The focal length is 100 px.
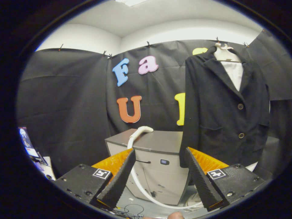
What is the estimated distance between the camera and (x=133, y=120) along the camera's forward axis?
3.215 ft

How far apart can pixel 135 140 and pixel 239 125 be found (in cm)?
53.8

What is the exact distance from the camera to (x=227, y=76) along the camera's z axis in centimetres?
26.0

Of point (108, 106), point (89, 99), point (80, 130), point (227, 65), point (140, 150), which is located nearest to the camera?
point (227, 65)

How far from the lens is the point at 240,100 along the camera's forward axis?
0.233 m

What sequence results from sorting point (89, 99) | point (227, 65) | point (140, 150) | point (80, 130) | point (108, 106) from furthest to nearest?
point (108, 106)
point (89, 99)
point (80, 130)
point (140, 150)
point (227, 65)

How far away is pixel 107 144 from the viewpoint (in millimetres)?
563

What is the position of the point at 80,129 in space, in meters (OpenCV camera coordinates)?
(-0.633, 0.201, 0.747)

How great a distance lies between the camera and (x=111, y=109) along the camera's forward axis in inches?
40.68

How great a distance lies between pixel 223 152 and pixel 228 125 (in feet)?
0.427

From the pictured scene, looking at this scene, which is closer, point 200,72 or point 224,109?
point 224,109

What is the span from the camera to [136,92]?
37.53 inches

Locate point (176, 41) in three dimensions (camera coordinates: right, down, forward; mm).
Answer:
(289, -849, 763)

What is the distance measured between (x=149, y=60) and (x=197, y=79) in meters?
0.714

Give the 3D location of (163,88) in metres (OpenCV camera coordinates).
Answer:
(0.153, -0.216, 0.841)

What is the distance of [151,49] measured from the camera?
87.4cm

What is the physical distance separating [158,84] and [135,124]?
497mm

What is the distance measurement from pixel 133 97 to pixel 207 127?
2.557ft

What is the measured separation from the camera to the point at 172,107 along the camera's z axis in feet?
2.712

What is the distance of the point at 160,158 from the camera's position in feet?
1.331

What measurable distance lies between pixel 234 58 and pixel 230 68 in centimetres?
9.8

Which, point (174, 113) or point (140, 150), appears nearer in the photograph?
point (140, 150)

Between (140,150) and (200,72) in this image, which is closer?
(200,72)
